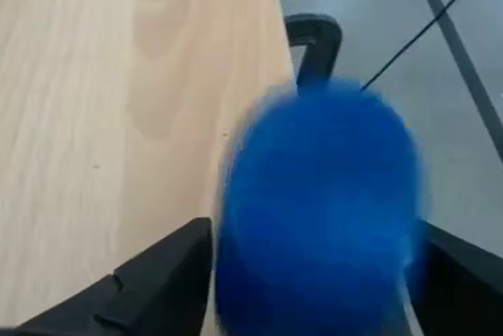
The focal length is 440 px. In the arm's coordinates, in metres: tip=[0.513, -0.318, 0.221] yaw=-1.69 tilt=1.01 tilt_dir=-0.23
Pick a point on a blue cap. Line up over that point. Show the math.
Blue cap: at (316, 231)
Going straight down, the gripper lands at: (314, 233)
Offset right in the image: about -0.007 m
Offset up in the image: about -0.014 m
Image right, in the arm's axes = (cos(yaw), sin(yaw)) = (cos(-1.69), sin(-1.69)) = (-0.119, -0.993)
Image up, in the arm's axes = (-sin(yaw), cos(yaw)) = (0.993, -0.119)
Move = offset right * image right + offset up * image up = -0.007 * (-0.119, -0.993) + (-0.014) * (0.993, -0.119) = (-0.013, 0.009) m
Target = tip + move = (0.513, -0.318) + (-0.013, 0.009) = (0.500, -0.309) m
Length of the move = sqrt((-0.013)^2 + 0.009^2) = 0.016 m
Already lined up (within 0.02 m)? 0.016 < 0.02, so yes
